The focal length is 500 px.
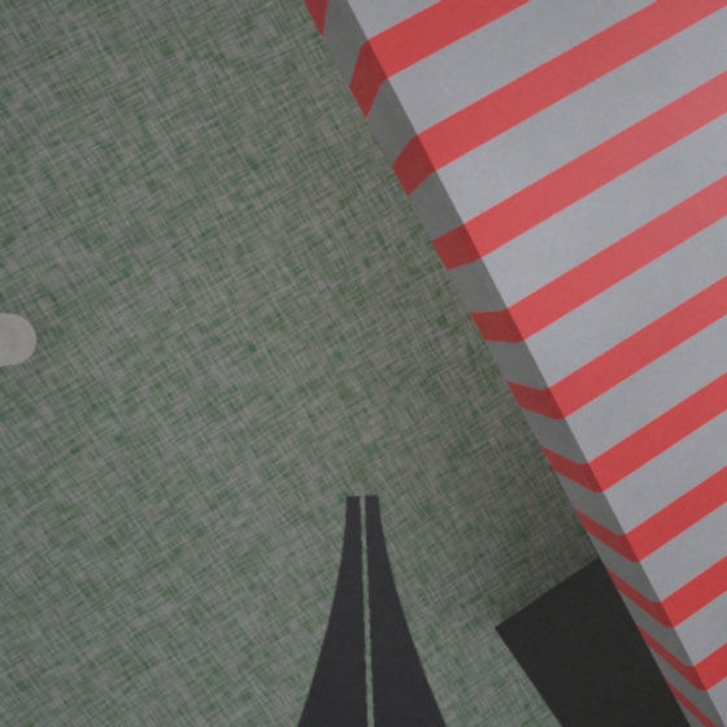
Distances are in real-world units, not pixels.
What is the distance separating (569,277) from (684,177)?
5.1 centimetres

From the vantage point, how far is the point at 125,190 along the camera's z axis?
34.87 inches

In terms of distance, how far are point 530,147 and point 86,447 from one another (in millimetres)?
964

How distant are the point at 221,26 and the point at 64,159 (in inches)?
14.16

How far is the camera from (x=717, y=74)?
16.0 centimetres

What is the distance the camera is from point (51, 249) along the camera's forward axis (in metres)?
0.875

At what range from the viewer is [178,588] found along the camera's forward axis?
0.959m

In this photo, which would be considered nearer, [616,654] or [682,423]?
[682,423]

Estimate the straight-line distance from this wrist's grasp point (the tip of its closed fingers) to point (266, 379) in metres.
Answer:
0.859

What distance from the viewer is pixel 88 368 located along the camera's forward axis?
0.901m

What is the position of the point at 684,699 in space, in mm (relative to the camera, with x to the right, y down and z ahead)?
(128, 134, 200)

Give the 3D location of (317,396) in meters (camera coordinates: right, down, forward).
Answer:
(-0.089, 0.064, 0.970)

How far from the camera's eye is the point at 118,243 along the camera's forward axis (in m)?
0.891

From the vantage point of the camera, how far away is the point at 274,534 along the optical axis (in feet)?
3.214

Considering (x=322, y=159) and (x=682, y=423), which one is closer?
(x=682, y=423)

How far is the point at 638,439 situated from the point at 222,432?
865 millimetres

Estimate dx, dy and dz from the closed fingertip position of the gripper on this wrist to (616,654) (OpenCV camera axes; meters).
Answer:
(0.438, 0.472, 0.760)

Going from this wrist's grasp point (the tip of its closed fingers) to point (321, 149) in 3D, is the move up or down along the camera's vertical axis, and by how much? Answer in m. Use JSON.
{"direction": "up", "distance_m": 0.431}

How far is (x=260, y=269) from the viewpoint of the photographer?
93.4cm

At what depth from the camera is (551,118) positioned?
15.3 cm

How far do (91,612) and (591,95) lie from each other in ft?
3.657

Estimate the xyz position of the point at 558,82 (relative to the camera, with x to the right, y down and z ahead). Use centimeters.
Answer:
(5.9, -8.5, 15.2)

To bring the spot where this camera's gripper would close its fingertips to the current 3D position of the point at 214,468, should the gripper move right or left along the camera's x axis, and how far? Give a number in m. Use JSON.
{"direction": "left", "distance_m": 0.281}

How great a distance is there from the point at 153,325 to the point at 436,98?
865 millimetres
